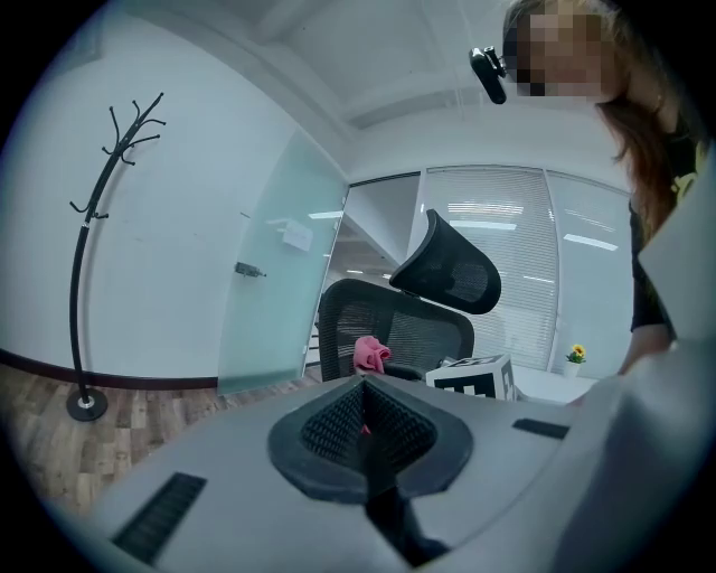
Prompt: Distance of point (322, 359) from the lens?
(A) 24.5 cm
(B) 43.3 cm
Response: A

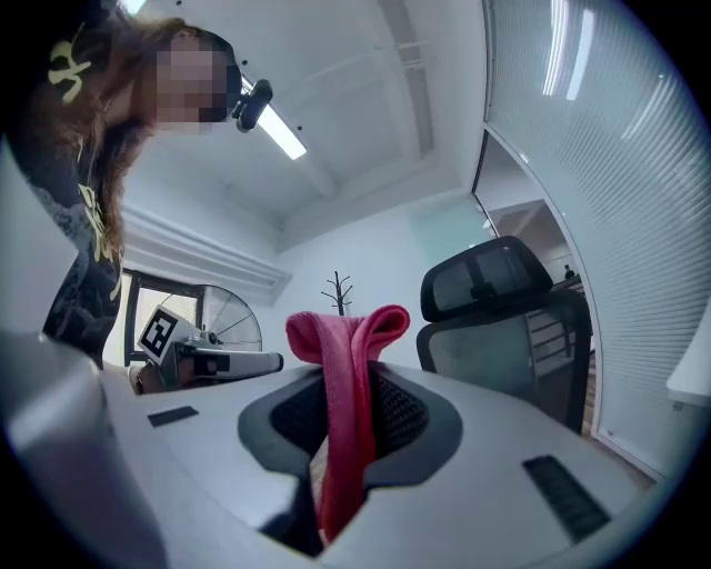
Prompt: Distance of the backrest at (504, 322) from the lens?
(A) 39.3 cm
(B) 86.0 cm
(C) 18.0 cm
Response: A

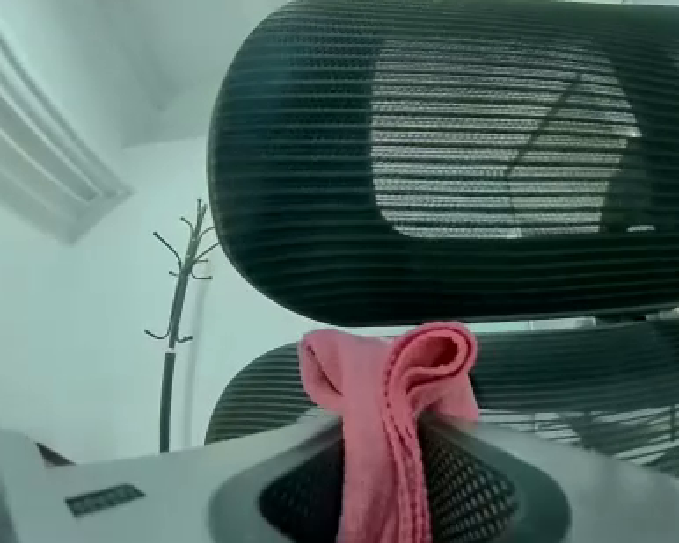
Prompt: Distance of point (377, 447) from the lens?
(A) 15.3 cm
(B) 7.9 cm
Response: B

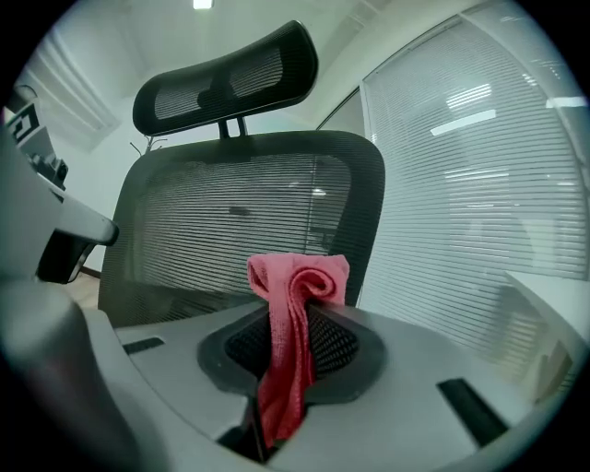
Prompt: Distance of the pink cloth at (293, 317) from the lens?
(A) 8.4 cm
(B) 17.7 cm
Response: A

